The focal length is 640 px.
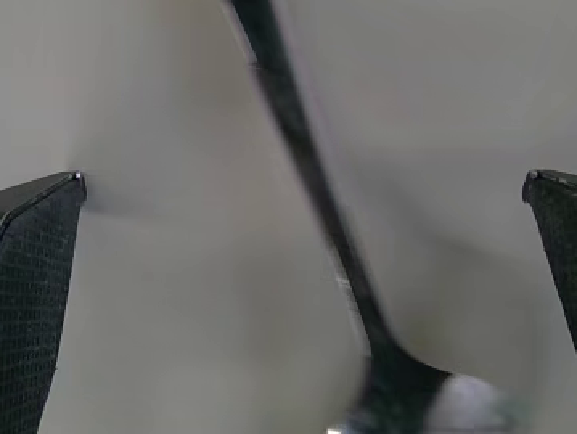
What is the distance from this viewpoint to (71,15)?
8.9cm

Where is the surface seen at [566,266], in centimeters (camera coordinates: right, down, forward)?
(4.0, 0.7, 9.8)

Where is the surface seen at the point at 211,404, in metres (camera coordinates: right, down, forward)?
(-0.014, 0.033, 0.115)

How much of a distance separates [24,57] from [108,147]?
1.9 cm

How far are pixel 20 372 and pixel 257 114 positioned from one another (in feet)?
0.17

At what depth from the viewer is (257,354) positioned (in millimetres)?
114

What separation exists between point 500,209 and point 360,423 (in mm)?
46

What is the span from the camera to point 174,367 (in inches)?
4.40

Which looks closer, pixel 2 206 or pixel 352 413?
pixel 2 206

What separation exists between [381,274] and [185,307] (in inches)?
1.34

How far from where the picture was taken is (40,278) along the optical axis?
0.265ft

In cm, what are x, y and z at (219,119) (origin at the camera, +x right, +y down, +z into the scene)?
(-1.1, -1.5, 9.9)

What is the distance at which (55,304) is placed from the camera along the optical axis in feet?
0.28

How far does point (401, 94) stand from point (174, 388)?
0.06m

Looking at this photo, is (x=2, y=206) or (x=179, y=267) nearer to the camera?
(x=2, y=206)

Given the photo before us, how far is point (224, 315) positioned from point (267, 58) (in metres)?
0.04

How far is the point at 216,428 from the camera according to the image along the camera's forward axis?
11.7 cm

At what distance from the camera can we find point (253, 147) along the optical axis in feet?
0.33

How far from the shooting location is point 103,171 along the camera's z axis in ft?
0.33

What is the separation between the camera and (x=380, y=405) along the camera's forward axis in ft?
0.39
